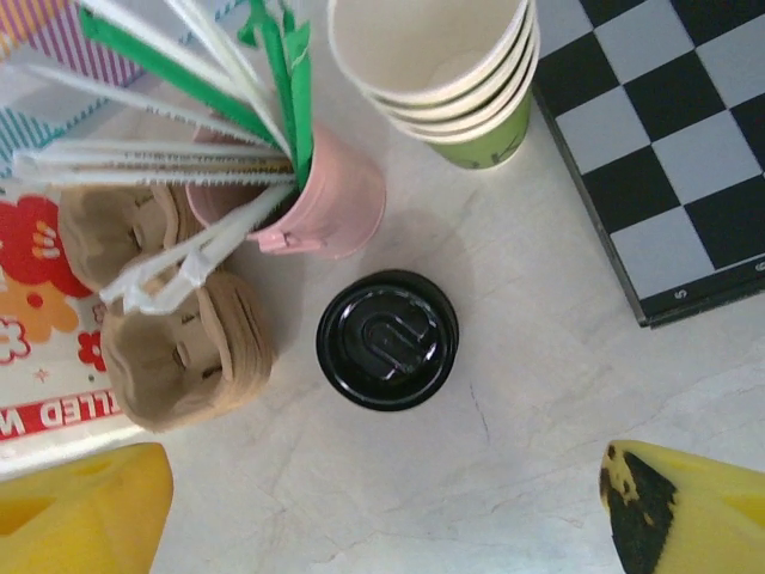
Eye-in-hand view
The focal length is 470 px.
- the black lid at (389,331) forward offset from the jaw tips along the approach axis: 20.6 centimetres
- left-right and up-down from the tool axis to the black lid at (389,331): right by 0.6 centimetres; down by 9.5 centimetres
